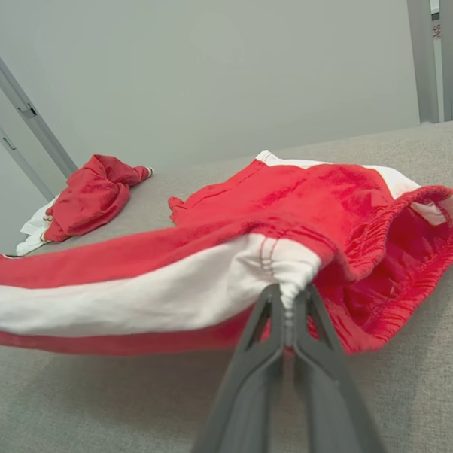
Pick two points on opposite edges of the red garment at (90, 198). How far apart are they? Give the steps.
True size: about 14.7 cm
Edges: (55, 241), (121, 161)
Size in the image = sqrt((121 - 55)^2 + (241 - 161)^2) = 104 px
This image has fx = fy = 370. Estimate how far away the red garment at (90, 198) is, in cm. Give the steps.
Distance = focal length * true size / size in the image = 370 * 14.7 / 104 = 52.3 cm
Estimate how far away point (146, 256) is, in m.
0.15
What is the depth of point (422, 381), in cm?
19.7
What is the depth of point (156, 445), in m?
0.23
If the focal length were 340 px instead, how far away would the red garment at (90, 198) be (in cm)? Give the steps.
Distance = focal length * true size / size in the image = 340 * 14.7 / 104 = 48.1 cm
